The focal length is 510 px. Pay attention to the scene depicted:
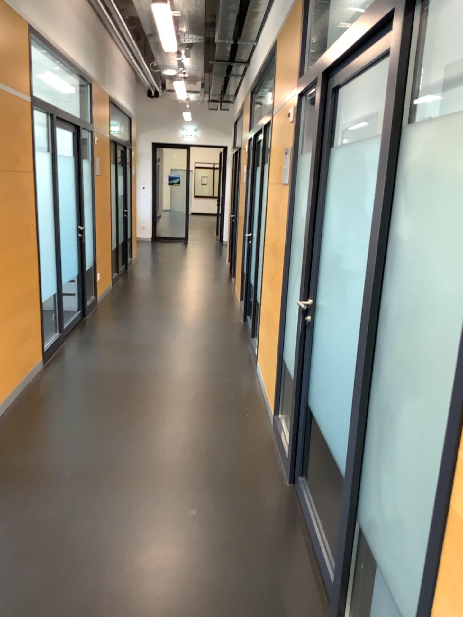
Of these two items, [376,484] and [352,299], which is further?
[352,299]

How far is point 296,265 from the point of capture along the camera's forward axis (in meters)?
2.58

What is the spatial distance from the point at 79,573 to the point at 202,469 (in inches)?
35.8

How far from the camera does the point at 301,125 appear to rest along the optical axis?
246cm

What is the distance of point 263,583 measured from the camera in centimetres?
205

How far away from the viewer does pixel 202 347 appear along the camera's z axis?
4.93 m

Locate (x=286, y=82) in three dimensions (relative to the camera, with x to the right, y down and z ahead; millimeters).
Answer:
(381, -1487, 3457)

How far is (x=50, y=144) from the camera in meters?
4.35

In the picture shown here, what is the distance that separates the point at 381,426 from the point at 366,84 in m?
2.53

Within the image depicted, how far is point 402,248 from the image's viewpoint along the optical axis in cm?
145

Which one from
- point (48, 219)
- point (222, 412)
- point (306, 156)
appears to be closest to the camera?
point (306, 156)

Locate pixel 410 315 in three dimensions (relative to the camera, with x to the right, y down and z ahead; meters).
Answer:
(0.48, 0.04, 1.37)

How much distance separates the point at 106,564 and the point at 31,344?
2.00m

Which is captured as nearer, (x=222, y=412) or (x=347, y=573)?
(x=347, y=573)

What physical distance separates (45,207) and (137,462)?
2406 mm

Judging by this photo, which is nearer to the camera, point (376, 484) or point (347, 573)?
point (376, 484)

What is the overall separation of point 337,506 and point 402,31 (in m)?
1.81

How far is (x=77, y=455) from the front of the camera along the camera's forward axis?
9.50ft

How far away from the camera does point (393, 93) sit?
140cm

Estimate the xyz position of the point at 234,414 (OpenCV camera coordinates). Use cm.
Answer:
(2, 78, 353)

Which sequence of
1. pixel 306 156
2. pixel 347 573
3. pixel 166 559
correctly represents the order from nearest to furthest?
1. pixel 347 573
2. pixel 166 559
3. pixel 306 156

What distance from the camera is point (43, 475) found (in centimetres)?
269

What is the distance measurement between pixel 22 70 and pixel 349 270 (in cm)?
271
